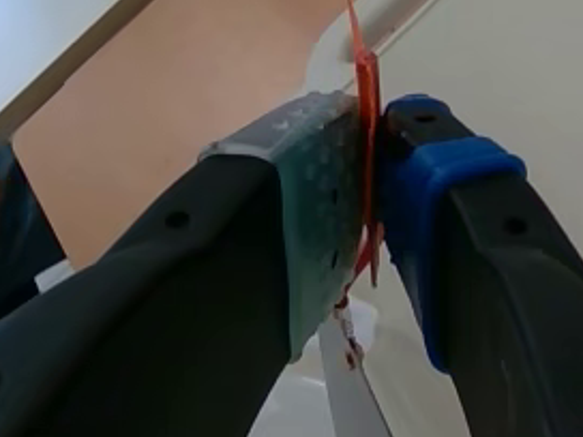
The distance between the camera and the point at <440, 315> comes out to 11 cm.
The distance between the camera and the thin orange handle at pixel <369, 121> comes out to 13 cm.
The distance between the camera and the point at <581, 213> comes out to 26 cm.
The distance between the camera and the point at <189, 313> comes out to 9 cm.
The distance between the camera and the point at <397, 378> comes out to 28 cm.
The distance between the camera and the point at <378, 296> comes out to 29 cm.
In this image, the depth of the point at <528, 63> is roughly 30 cm.
